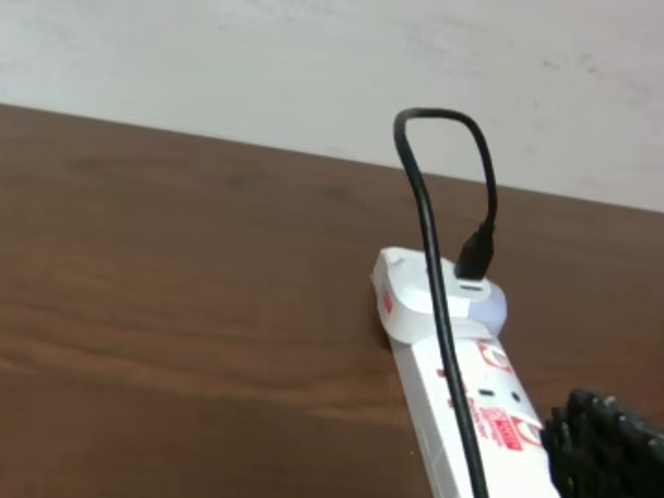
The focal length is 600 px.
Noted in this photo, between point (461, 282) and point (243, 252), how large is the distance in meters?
0.157

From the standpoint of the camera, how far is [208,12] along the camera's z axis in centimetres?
53.8

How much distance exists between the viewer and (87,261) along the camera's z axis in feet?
1.263

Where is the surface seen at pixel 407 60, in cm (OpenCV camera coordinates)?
(7.0, -18.1, 58.5)

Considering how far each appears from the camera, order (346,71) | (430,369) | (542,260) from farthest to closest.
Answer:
(346,71)
(542,260)
(430,369)

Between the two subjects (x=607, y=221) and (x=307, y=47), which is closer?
(x=307, y=47)

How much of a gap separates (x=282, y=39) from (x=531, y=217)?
0.976 ft

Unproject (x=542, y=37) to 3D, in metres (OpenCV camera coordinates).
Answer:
(0.194, -0.197, 0.588)

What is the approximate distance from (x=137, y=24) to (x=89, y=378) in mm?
367

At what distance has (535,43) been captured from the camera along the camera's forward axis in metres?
0.590

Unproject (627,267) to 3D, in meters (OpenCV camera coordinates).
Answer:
(0.258, 0.016, 0.574)

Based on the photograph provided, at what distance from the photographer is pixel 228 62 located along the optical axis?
1.856 feet

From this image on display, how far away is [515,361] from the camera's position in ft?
1.367

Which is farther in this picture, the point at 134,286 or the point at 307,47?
the point at 307,47

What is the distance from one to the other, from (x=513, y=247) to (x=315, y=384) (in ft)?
0.928

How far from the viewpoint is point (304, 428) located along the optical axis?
1.026ft

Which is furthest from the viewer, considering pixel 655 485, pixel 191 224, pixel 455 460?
pixel 191 224

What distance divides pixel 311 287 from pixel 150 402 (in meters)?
0.149

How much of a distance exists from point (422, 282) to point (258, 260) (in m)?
0.120

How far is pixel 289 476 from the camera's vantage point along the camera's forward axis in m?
0.286

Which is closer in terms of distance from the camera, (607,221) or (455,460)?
(455,460)

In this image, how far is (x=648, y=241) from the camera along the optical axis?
632mm

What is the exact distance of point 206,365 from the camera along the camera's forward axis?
1.090ft
